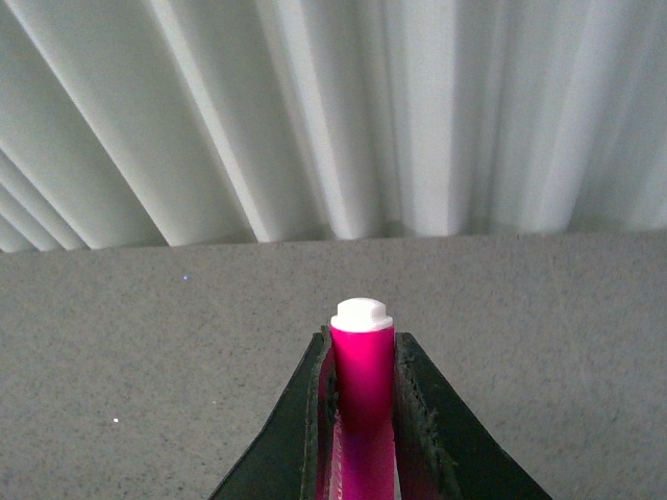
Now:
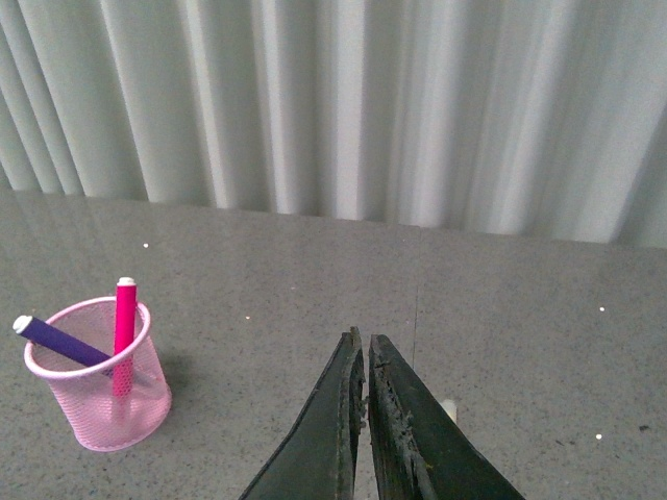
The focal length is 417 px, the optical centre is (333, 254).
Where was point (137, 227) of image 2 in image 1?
[167, 304]
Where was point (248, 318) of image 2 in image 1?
hidden
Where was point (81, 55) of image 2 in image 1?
[16, 84]
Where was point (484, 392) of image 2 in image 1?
out of view
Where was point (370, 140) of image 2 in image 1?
[465, 136]
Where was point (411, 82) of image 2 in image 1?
[529, 39]
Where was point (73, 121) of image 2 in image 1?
[41, 172]
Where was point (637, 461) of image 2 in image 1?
out of view
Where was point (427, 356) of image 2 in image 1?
out of view
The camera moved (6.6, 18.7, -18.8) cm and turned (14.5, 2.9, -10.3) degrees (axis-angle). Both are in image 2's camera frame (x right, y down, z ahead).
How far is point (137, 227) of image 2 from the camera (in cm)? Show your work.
Match in image 1: (167, 304)
Lens distortion: small
Corrected for the turn = (167, 304) rotated by (-14.5, -2.9, 10.3) degrees = (115, 383)
Parallax in y = 383 − 227 = 156 px
Pixels from centre = 383 − 254 = 129 px
Depth = (focal length × move down − pixels from centre × move ahead) ÷ parallax = (417 × 18.7 − 129 × (-18.8)) ÷ 156 = (7797.9 − (-2425.2)) ÷ 156 = 10223.1 ÷ 156 = 65.5 cm
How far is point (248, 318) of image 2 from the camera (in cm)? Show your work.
Match in image 1: hidden, so can't triangulate
Depth by eye ≈ 46.8 cm
